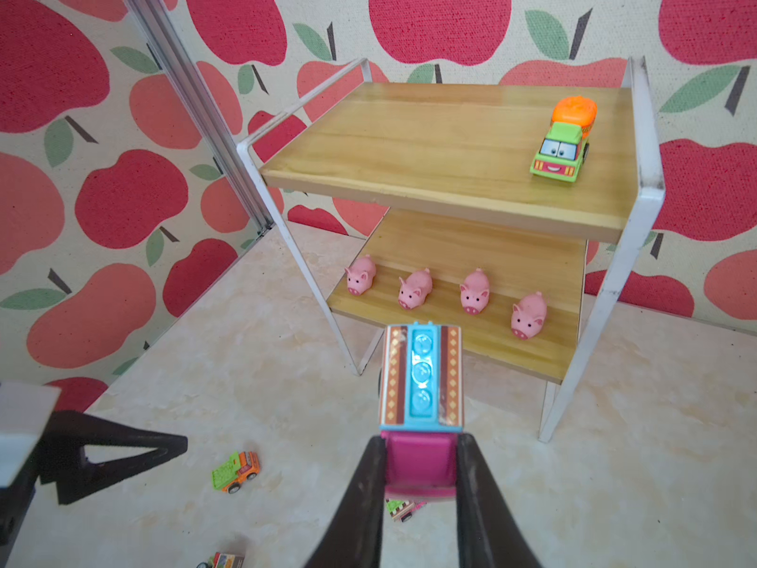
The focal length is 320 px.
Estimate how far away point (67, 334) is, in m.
0.53
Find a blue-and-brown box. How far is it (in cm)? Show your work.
Position in the image: (423, 348)
Endpoints: (382, 377), (462, 377)
Size in the image = 462 - 382 = 80 px
True size ≈ 2.4 cm
Distance from the camera = focal length × true size / size in the image = 320 × 2.4 / 80 = 9.6 cm
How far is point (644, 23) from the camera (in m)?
0.34
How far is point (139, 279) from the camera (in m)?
0.61
